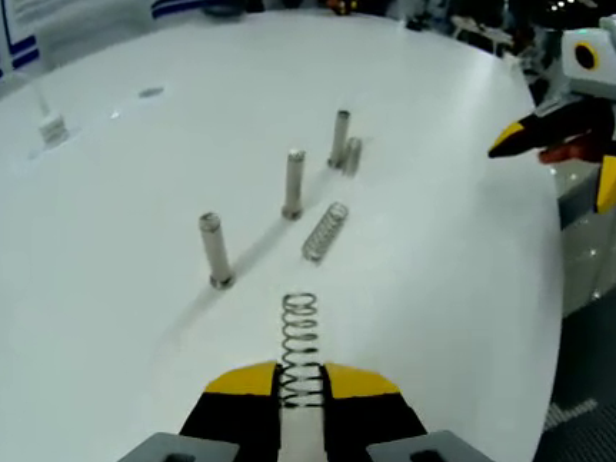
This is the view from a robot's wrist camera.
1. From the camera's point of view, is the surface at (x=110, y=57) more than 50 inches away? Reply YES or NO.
NO
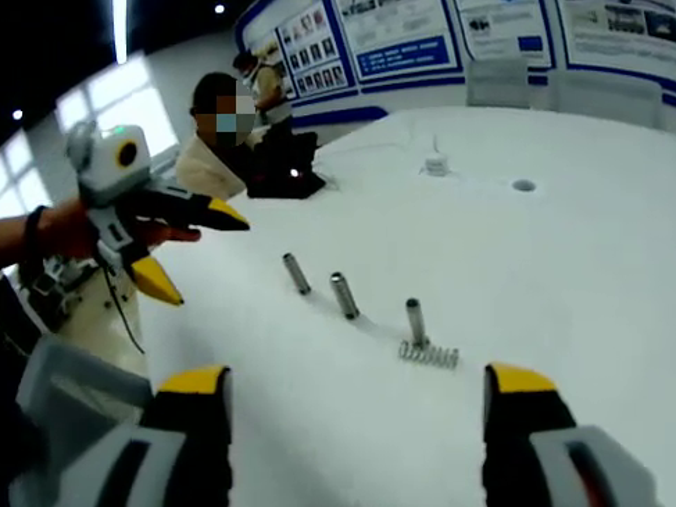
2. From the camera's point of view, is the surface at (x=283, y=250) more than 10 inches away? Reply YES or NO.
YES
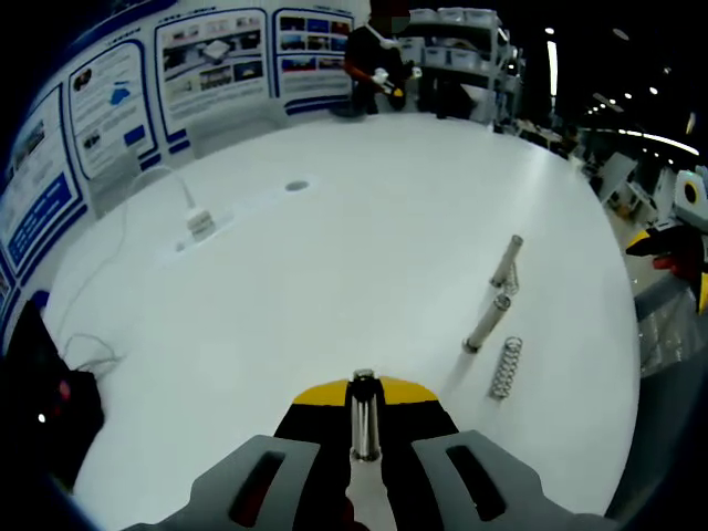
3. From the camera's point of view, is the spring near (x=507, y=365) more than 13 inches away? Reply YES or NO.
NO
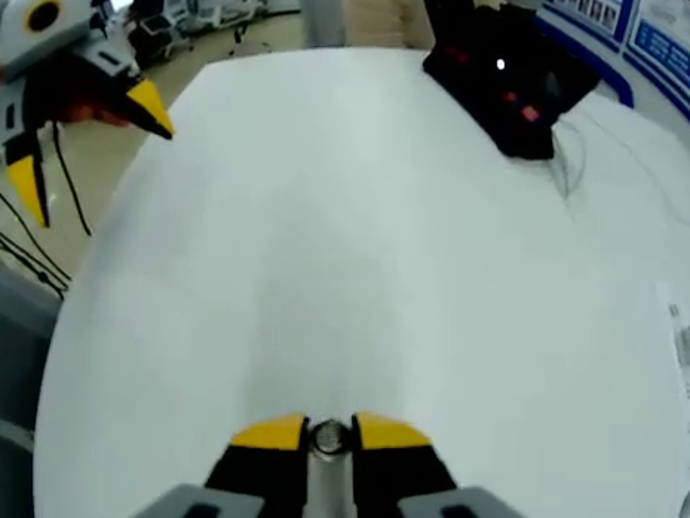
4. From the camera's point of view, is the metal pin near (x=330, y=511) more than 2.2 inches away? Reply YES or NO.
YES
